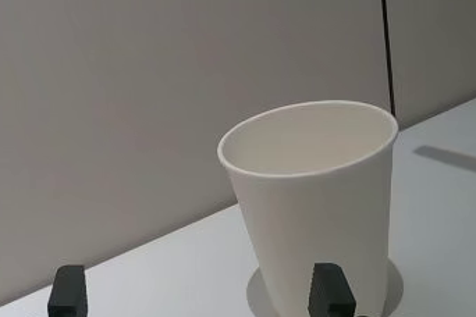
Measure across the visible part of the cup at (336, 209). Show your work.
True size ≈ 7.3 cm
Endpoints: (250, 241), (390, 190)
Size in the image = √((390 − 250)² + (241 − 190)²) = 149 px
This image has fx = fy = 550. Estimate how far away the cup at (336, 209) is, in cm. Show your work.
Depth = focal length × true size / size in the image = 550 × 7.3 / 149 = 26.9 cm
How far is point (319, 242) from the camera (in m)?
0.260
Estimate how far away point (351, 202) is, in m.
0.250
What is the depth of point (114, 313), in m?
0.366
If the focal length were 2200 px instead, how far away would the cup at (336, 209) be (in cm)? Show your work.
Depth = focal length × true size / size in the image = 2200 × 7.3 / 149 = 107.8 cm
